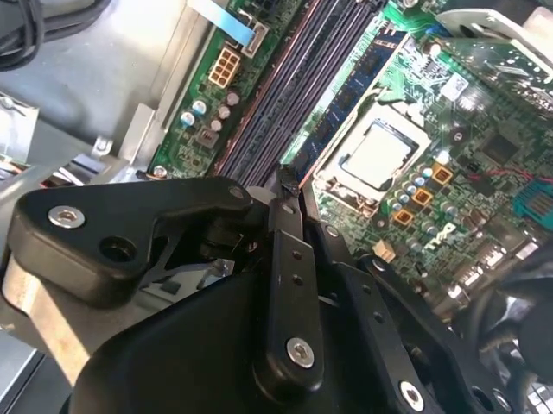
distance from the spot at x=54, y=348 to the spot at x=391, y=254 in metres? Roughly is fine.
0.23
Tell me how far into the scene the spot at x=101, y=43 sits, measured from the camera. Use metres. Roughly is fine.
0.20
The spot at x=343, y=303 is how far from the camera in metres? Roughly is fine.
0.09
